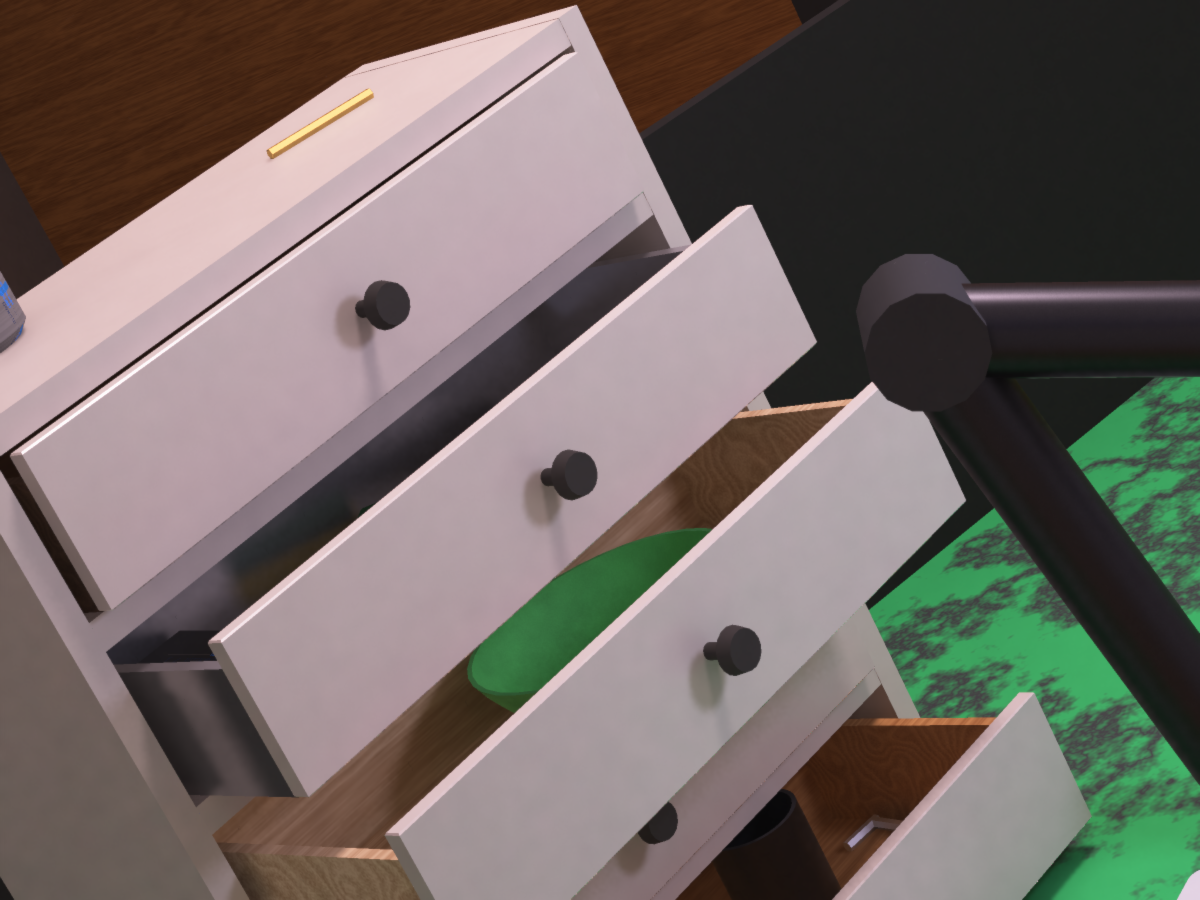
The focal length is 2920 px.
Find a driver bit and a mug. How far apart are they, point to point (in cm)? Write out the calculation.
Driver bit: at (320, 123), depth ≈ 178.4 cm
Mug: at (777, 857), depth ≈ 181.2 cm
Gap in the image plane ≈ 53.3 cm
Depth gap = 181.2 - 178.4 = 2.8 cm
Straight-line distance = sqrt(gap in the image plane^2 + depth gap^2) = sqrt(53.3^2 + 2.8^2) = 53.4 cm
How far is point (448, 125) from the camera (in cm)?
169.5
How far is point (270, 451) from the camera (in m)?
1.58
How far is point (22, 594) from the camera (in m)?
1.50
